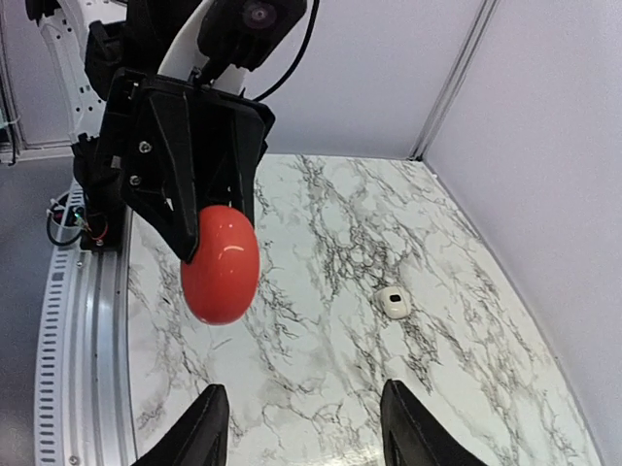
Between point (505, 266) and point (442, 144), the one that lies farther from the camera is point (442, 144).
The camera is separated from point (532, 386) by 44 centimetres.
The z-distance from the camera to point (91, 267) is 42 centimetres.
Along the camera's viewing axis, point (392, 334) is 47 centimetres out.
Taking depth into account, point (17, 240) and point (536, 308) are 98 centimetres apart.
